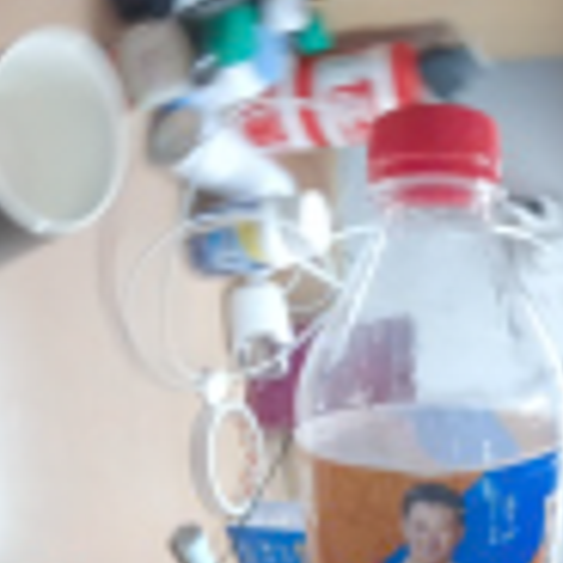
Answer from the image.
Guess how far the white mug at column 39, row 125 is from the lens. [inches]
8.2
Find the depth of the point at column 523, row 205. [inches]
20.7
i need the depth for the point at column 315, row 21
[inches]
18.5
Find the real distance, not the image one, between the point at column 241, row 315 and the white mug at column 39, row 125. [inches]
12.1
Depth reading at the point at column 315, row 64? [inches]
19.9
